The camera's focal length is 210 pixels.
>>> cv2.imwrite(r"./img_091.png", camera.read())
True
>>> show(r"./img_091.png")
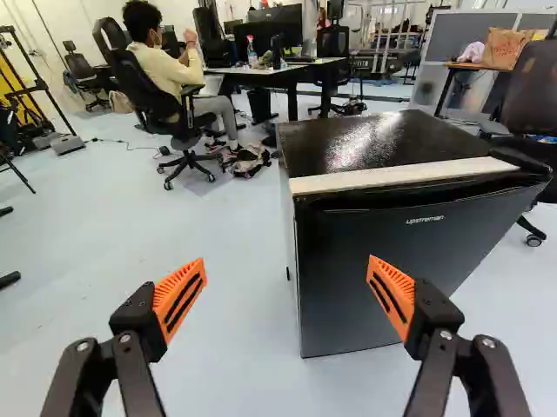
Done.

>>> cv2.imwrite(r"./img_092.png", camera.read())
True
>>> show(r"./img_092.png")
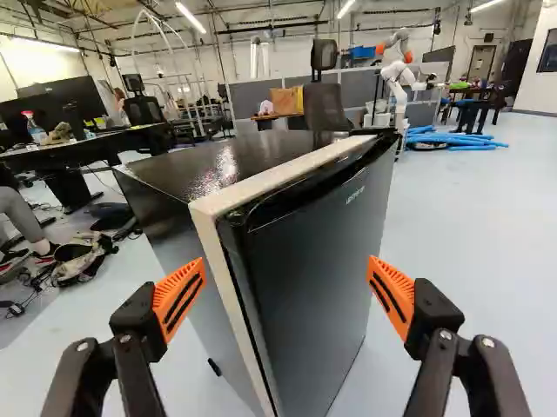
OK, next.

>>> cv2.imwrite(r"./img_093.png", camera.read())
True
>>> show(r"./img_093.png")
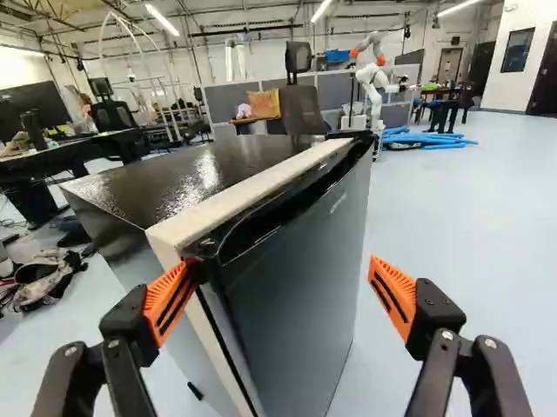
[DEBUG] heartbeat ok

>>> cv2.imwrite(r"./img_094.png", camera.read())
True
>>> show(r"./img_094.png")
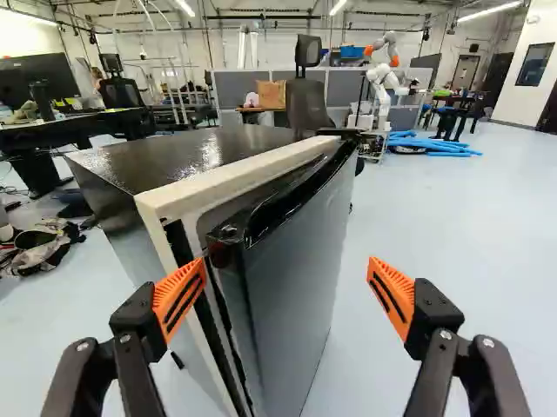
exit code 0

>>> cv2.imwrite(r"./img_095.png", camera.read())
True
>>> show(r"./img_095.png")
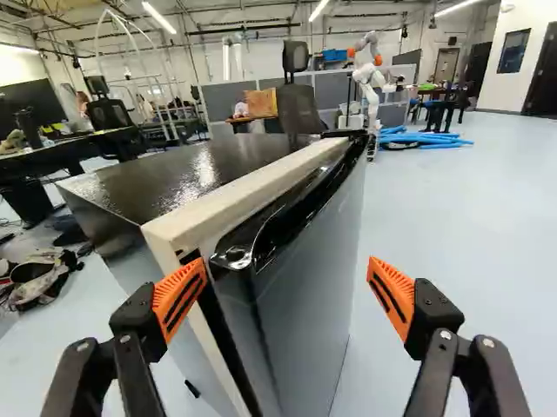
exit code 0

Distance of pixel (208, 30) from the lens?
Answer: 5.99m
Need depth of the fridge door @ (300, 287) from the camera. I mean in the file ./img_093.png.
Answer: 0.29m
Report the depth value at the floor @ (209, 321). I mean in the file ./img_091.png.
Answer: 0.97m
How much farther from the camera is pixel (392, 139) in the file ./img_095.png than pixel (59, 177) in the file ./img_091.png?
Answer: 1.00m
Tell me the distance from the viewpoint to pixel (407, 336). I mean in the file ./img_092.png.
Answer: 0.12m
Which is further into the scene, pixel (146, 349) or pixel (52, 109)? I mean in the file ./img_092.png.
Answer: Pixel (52, 109)
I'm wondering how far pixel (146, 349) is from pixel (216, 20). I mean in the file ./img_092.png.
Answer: 8.38m
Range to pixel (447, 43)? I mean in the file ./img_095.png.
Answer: 6.28m
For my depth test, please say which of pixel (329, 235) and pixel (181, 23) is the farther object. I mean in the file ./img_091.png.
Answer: Pixel (181, 23)
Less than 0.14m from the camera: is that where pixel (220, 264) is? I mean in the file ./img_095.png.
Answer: No
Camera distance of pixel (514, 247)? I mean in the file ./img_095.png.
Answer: 1.21m
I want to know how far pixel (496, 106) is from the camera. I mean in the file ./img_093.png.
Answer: 5.61m
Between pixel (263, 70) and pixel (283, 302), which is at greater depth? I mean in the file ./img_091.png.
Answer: Pixel (263, 70)
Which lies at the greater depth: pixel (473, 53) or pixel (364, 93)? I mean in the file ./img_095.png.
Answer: Pixel (473, 53)
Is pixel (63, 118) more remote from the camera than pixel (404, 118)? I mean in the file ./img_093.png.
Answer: No
